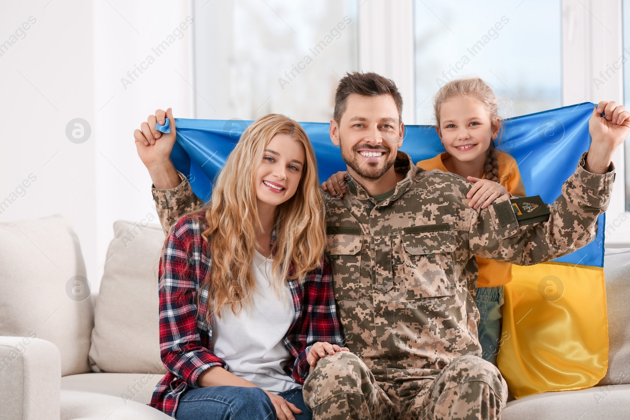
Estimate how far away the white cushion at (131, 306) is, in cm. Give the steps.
Endpoints: (126, 221), (125, 372)
True span ≈ 35.9 cm
Span in pixels = sqrt((126 - 125)^2 + (372 - 221)^2) = 151 px
Focal length ≈ 1680 px
Depth = focal length * true span / span in pixels = 1680 * 35.9 / 151 = 399.4 cm
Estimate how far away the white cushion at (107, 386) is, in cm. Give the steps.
Endpoints: (60, 385), (154, 389)
True span ≈ 21.3 cm
Span in pixels = sqrt((154 - 60)^2 + (389 - 385)^2) = 94 px
Depth = focal length * true span / span in pixels = 1680 * 21.3 / 94 = 380.7 cm
